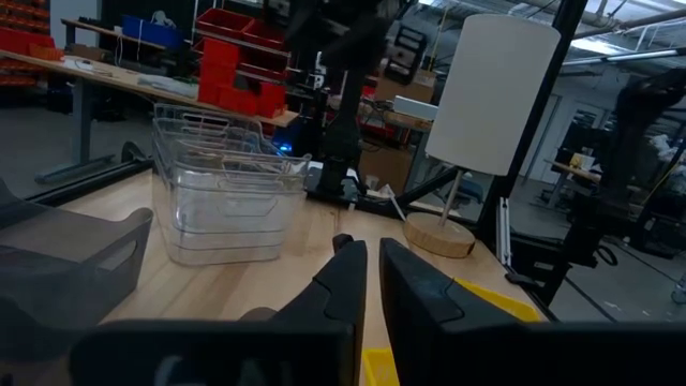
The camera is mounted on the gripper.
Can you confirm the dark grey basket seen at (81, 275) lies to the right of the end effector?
no
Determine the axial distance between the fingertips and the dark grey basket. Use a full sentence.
In the pointing direction, the distance still to close between the jaws and the dark grey basket is 137 millimetres.
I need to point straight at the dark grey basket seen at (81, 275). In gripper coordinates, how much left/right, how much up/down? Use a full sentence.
To center the dark grey basket seen at (81, 275) on the tool axis, the gripper moves 220 millimetres left and 96 millimetres down.
